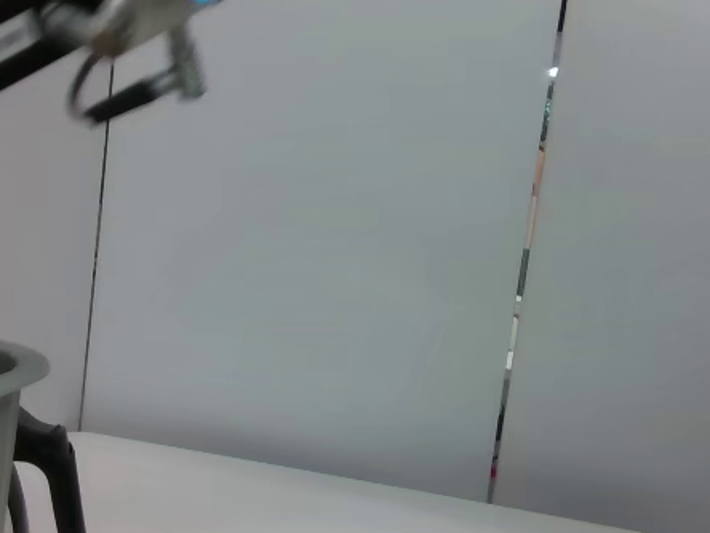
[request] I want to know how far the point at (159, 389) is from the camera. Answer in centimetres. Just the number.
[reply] 92.6
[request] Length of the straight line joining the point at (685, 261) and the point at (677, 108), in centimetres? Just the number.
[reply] 13.3
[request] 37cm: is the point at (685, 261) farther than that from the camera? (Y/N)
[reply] Y
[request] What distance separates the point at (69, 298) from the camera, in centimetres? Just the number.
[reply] 89.1
